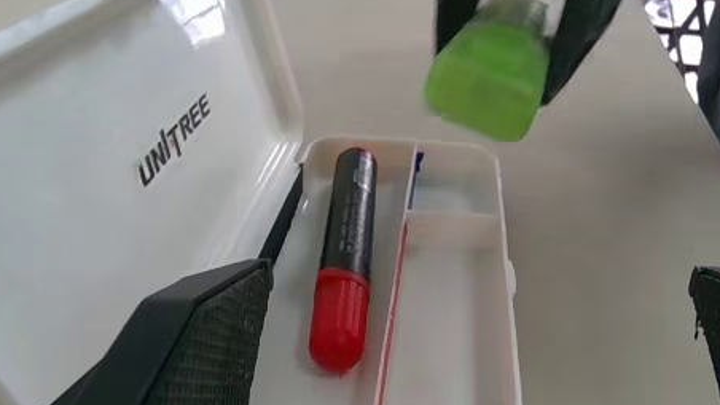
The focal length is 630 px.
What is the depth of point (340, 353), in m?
0.188
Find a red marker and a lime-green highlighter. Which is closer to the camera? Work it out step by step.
Red marker: at (343, 276), depth ≈ 20.9 cm
Lime-green highlighter: at (485, 80), depth ≈ 18.2 cm
Compare the depths: 18.2 < 20.9
Answer: lime-green highlighter
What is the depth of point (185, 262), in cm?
18.7
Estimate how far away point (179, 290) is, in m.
0.082
